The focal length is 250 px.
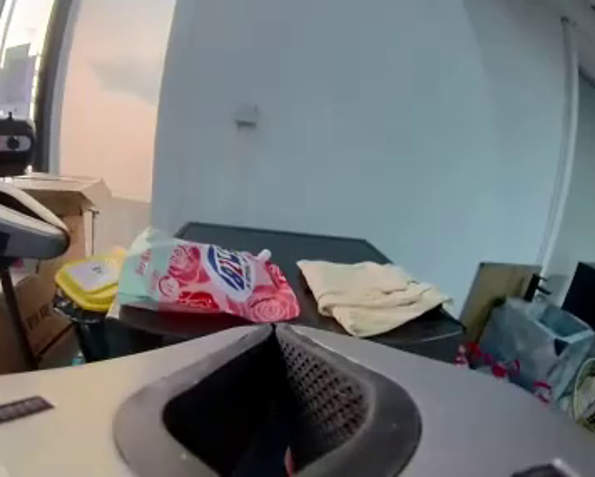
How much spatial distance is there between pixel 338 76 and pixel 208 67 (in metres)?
0.55

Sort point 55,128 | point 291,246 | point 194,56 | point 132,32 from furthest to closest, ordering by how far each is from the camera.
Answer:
point 55,128, point 132,32, point 194,56, point 291,246

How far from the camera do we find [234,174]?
39.66 inches

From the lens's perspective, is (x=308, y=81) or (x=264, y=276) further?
(x=308, y=81)

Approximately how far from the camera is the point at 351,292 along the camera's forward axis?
1.455 feet

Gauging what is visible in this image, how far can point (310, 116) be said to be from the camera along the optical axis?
37.80 inches

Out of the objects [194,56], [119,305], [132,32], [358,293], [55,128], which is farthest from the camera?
[55,128]

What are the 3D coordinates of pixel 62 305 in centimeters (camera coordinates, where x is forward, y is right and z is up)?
(69.7, -83.5, -27.1)

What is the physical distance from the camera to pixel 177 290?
345 millimetres

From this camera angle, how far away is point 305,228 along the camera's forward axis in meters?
1.12

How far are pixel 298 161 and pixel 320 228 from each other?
1.019 ft

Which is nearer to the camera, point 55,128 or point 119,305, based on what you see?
point 119,305

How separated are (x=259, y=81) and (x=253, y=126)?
0.624ft

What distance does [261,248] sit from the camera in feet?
2.17

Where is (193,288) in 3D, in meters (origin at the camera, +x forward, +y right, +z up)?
(0.356, -0.153, -0.077)

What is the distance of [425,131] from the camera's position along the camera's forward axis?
1.03 m

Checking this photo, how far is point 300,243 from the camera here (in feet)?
2.47

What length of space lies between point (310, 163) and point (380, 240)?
493 mm

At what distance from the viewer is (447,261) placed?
1278 millimetres

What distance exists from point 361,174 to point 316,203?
234mm

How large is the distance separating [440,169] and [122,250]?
63.24 inches

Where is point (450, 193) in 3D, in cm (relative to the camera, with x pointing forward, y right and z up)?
(115.0, 76.3, 20.7)

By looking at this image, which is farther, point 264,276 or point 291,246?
point 291,246
